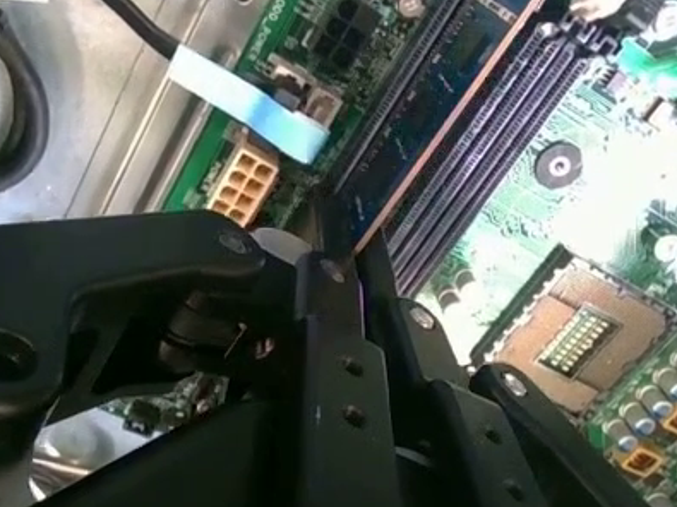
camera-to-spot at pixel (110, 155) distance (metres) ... 0.171
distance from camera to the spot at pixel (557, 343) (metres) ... 0.193
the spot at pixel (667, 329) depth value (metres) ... 0.192
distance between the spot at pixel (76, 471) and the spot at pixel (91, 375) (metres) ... 0.137
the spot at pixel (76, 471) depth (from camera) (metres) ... 0.210
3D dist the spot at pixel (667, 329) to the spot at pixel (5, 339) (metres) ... 0.176
